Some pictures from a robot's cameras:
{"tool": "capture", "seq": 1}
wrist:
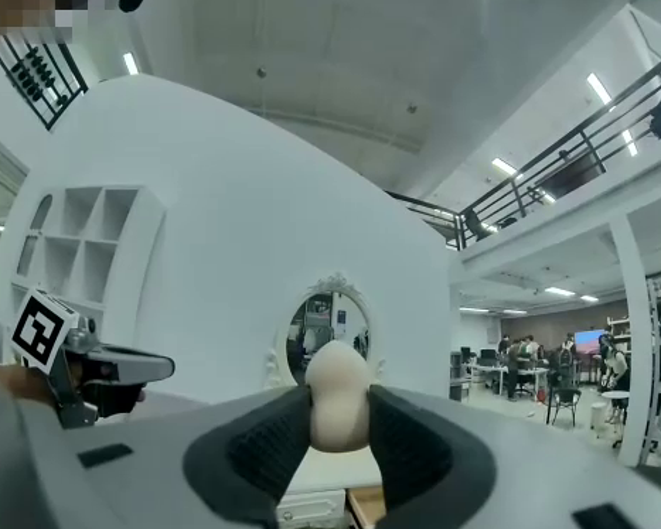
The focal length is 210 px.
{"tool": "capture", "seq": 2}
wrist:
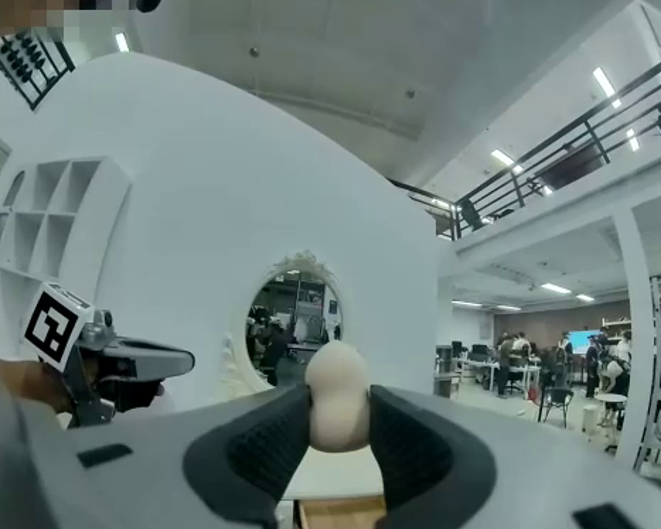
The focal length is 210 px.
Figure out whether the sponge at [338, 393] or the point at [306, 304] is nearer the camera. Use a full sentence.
Between the point at [306, 304] and the sponge at [338, 393], the one closer to the camera is the sponge at [338, 393].
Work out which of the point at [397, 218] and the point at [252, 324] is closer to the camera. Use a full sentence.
Of the point at [397, 218] and the point at [252, 324], the camera is closer to the point at [252, 324].
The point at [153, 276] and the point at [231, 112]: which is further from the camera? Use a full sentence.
Measured from the camera, the farther of the point at [153, 276] and the point at [231, 112] is the point at [231, 112].
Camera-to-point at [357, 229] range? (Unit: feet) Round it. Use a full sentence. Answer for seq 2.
Looking through the camera, the point at [357, 229] is about 4 feet away.
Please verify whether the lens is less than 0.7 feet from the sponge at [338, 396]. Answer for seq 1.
Yes
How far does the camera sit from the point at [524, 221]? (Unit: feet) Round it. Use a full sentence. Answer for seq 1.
Measured from the camera, the point at [524, 221] is 7 feet away.
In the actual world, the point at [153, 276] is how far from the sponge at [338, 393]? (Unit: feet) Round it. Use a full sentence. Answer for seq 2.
The actual distance between the point at [153, 276] and the sponge at [338, 393] is close to 4 feet.
